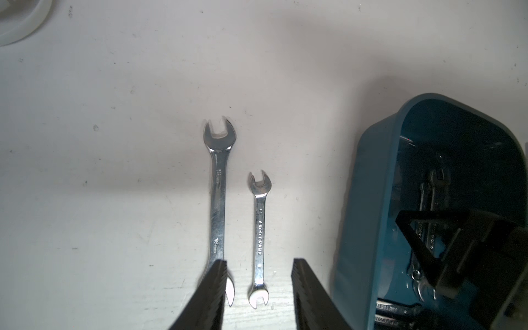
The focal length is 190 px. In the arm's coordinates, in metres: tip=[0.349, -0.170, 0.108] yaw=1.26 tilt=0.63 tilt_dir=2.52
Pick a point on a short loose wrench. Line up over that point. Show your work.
Short loose wrench: pixel (260, 228)
Spot straight below the gripper: (240, 227)
Gap right in the image ≈ 0.020 m
Gap up in the image ≈ -0.001 m
Image right, in the arm's axes = (cos(yaw), sin(yaw)) = (cos(1.26), sin(1.26)) = (0.306, 0.952)
Image up, in the arm's axes = (-sin(yaw), cos(yaw)) = (-0.952, 0.306)
Move = gap right × image right + gap up × image up = 0.020 × (0.306, 0.952) + (-0.001) × (-0.952, 0.306) = (0.007, 0.019) m
Target = tip + move = (0.349, -0.170) + (0.007, 0.019) = (0.356, -0.151) m
Distance to move = √(0.007² + 0.019²) = 0.02025 m
Lined up before moving (within 0.02 m)? 0.02025 ≥ 0.02, so no
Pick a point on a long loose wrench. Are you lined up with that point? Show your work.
Long loose wrench: pixel (217, 200)
Spot straight below the gripper: (240, 227)
Gap right in the image ≈ -0.023 m
Gap up in the image ≈ 0.026 m
Image right, in the arm's axes = (cos(yaw), sin(yaw)) = (cos(1.26), sin(1.26)) = (0.306, 0.952)
Image up, in the arm's axes = (-sin(yaw), cos(yaw)) = (-0.952, 0.306)
Move = gap right × image right + gap up × image up = -0.023 × (0.306, 0.952) + 0.026 × (-0.952, 0.306) = (-0.032, -0.014) m
Target = tip + move = (0.349, -0.170) + (-0.032, -0.014) = (0.317, -0.184) m
Distance to move = √((-0.032)² + (-0.014)²) = 0.035 m
Lined up (within 0.02 m)? 0.035 ≥ 0.02, so no
